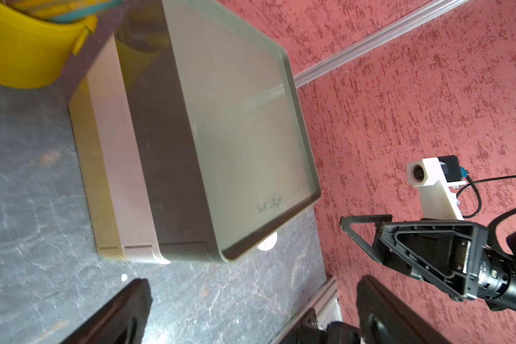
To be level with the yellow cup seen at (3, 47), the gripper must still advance 0.150 metres.
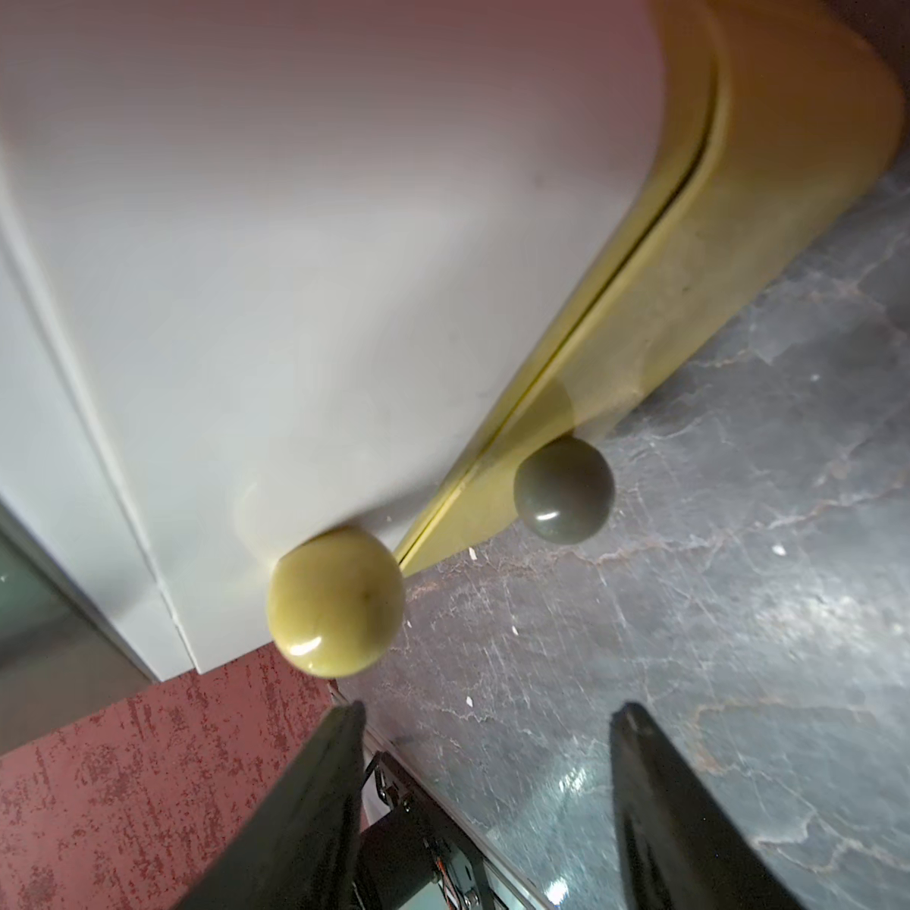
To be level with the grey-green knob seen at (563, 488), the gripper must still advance 0.054 metres.
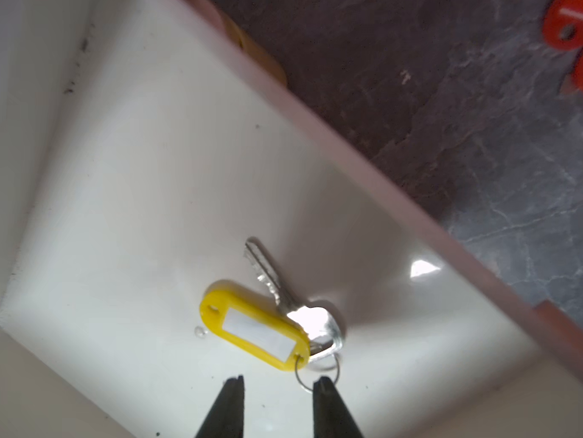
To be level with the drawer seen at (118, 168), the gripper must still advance 0.046 metres.
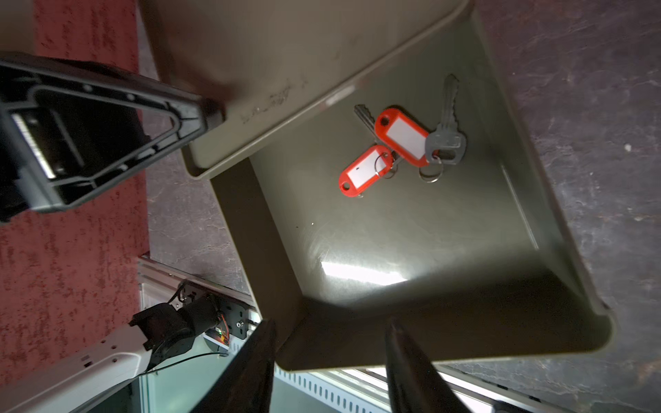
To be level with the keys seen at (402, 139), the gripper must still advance 0.107 metres.
